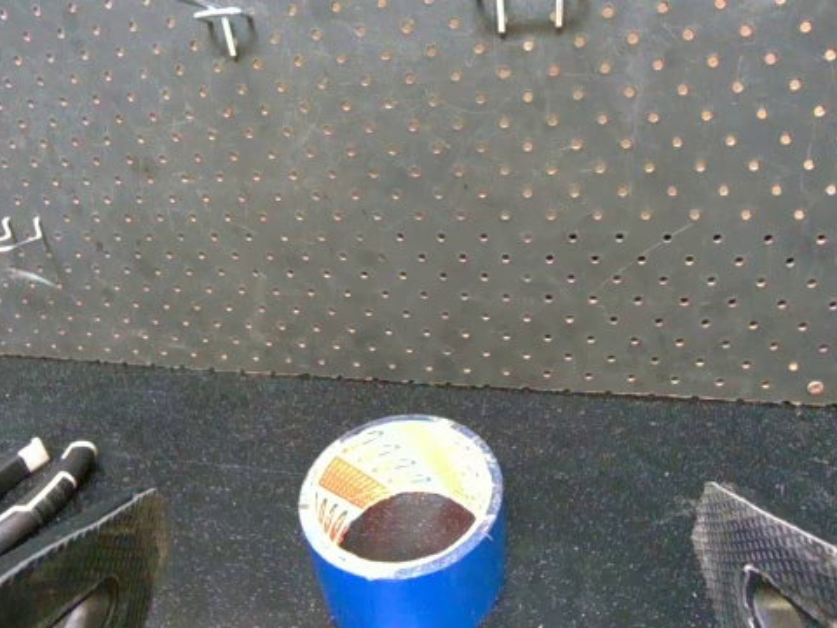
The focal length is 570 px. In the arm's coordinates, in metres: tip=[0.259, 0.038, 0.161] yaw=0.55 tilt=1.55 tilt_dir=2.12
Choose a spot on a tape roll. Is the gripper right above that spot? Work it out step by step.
Tape roll: at (401, 498)
Going straight down, the gripper lands: below the picture
Error right in the picture ≈ -0.031 m
Error up in the picture ≈ 0.149 m
Picture right, in the arm's axes = (cos(yaw), sin(yaw)) = (cos(0.55), sin(0.55)) = (0.853, 0.523)
Picture up, in the arm's axes = (-sin(yaw), cos(yaw)) = (-0.523, 0.853)
Move = error right × picture right + error up × picture up = -0.031 × (0.853, 0.523) + 0.149 × (-0.523, 0.853) = (-0.104, 0.111) m
New position = tip + move = (0.259, 0.038) + (-0.104, 0.111) = (0.155, 0.149) m
Distance to move = √((-0.104)² + 0.111²) = 0.152 m
Lined up (within 0.02 m)? 0.152 ≥ 0.02, so no
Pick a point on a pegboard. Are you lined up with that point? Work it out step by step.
Pegboard: at (646, 199)
Going straight down, the gripper lands: below the picture
Error right in the picture ≈ 0.112 m
Error up in the picture ≈ 0.236 m
Picture right, in the arm's axes = (cos(yaw), sin(yaw)) = (cos(0.55), sin(0.55)) = (0.853, 0.523)
Picture up, in the arm's axes = (-sin(yaw), cos(yaw)) = (-0.523, 0.853)
Move = error right × picture right + error up × picture up = 0.112 × (0.853, 0.523) + 0.236 × (-0.523, 0.853) = (-0.028, 0.260) m
New position = tip + move = (0.259, 0.038) + (-0.028, 0.260) = (0.231, 0.298) m
Distance to move = √((-0.028)² + 0.260²) = 0.262 m
Lined up (within 0.02 m)? 0.262 ≥ 0.02, so no
